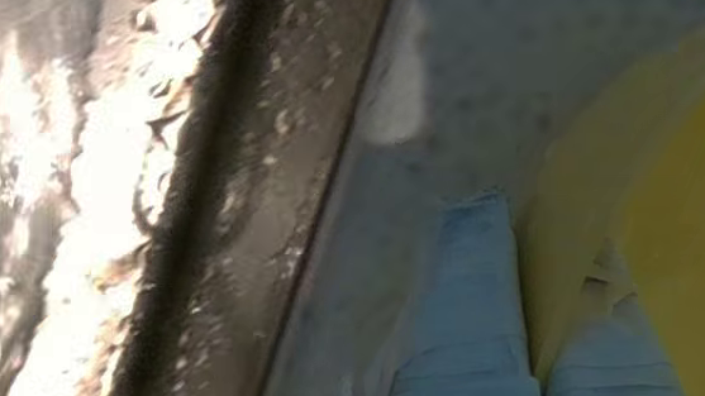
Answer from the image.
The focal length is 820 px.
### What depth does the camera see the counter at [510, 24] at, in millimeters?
Depth: 159 mm.

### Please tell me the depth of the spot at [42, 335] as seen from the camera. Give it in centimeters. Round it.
Maybe 36 cm.

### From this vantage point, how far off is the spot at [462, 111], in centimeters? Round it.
Looks like 16 cm.

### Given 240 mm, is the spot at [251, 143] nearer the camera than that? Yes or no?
No.

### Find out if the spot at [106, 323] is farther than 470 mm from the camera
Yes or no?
No.

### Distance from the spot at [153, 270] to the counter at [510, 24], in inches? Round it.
Approximately 10 in.

